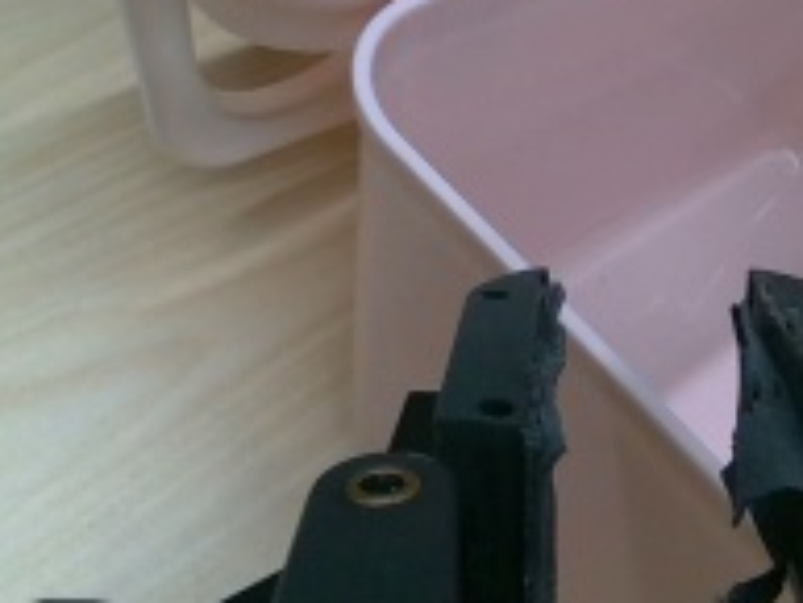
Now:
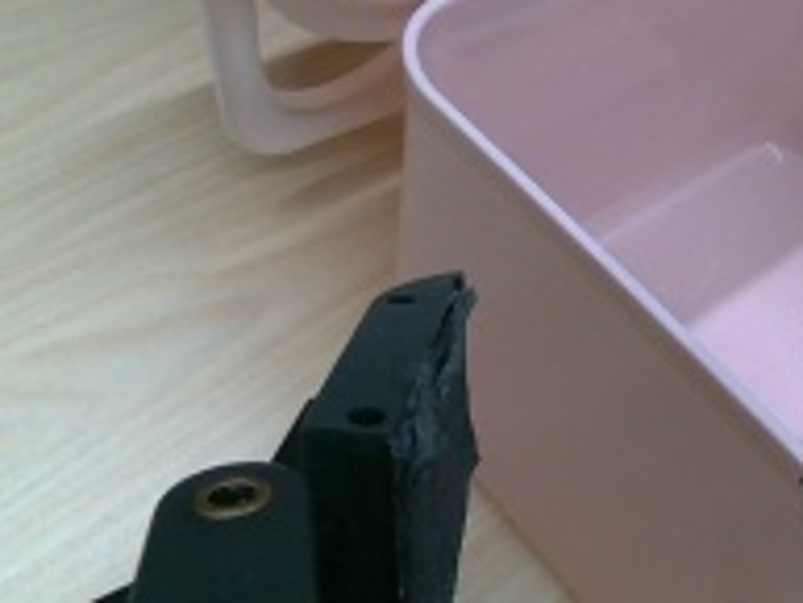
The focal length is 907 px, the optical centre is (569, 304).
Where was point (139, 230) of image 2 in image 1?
[55, 258]
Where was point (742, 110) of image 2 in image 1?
[757, 115]
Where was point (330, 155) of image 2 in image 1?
[285, 166]
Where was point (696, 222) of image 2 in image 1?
[704, 244]
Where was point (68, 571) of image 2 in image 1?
out of view
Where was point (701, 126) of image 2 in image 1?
[711, 135]
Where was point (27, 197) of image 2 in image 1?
out of view
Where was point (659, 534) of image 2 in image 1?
out of view
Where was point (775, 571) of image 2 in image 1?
out of view
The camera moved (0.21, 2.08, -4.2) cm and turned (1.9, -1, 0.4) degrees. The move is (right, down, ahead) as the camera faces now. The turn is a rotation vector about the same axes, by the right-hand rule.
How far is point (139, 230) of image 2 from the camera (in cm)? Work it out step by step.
In image 1: (55, 258)
Lens distortion: small
Without the rotation = (55, 258) rotated by (-1.9, 1, -0.4) degrees = (76, 292)
Disparity in x = 76 - 139 = -63 px
Pixels from centre = 76 - 569 = -493 px
Depth = (focal length * move right - pixels from centre * move ahead) / disparity = (907 * 0.21 - (-493) * (-4.2)) / (-63) = (190.47 - 2070.6) / (-63) = -1880.13 / (-63) = 29.8 cm
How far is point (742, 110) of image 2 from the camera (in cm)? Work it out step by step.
In image 1: (757, 115)
Lens distortion: small
Without the rotation = (757, 115) rotated by (-1.9, 1, -0.4) degrees = (771, 144)
Disparity in y = 144 - 110 = 34 px
Pixels from centre = 144 - 304 = -160 px
Depth = (focal length * move down - pixels from centre * move ahead) / disparity = (907 * 2.08 - (-160) * (-4.2)) / 34 = (1886.56 - 672) / 34 = 1214.56 / 34 = 35.7 cm
